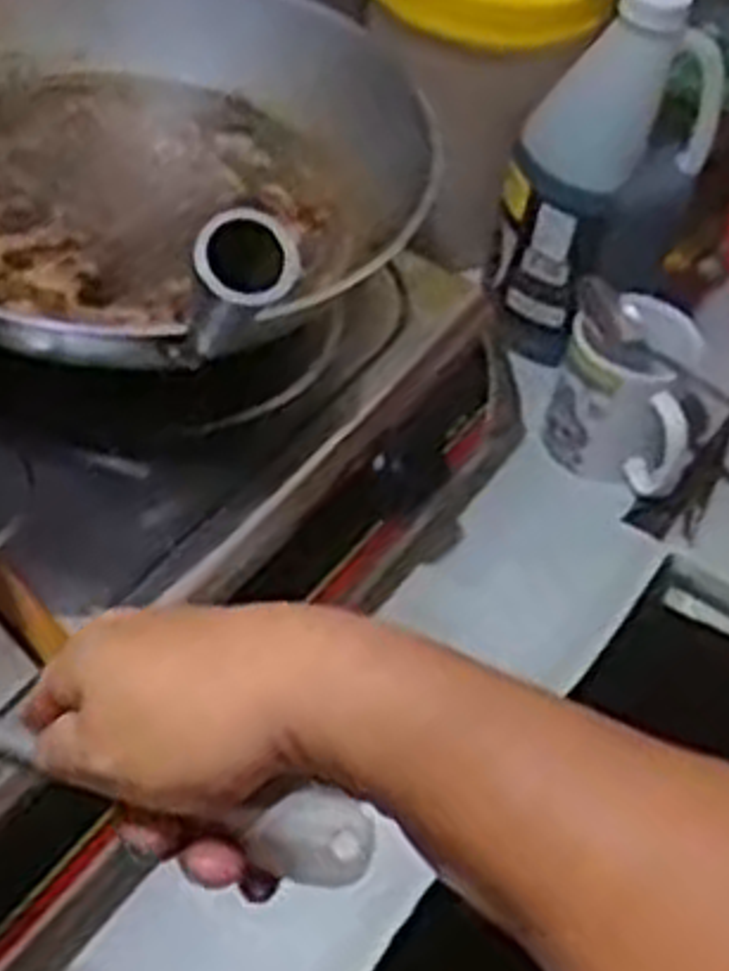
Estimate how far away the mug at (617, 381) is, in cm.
101.7
